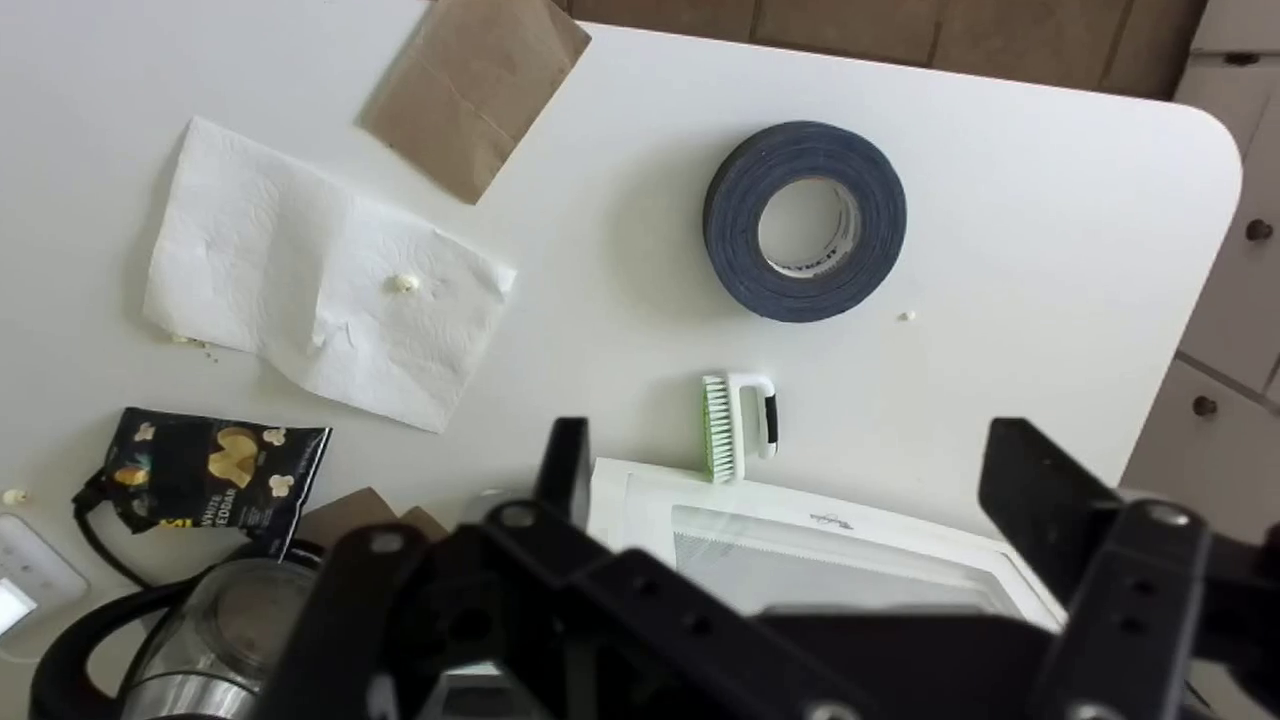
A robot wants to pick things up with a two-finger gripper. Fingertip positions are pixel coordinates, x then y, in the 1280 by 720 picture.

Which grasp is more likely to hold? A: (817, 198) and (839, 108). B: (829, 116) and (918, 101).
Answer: A

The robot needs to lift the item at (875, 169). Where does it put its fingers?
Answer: [[824, 198], [883, 139]]

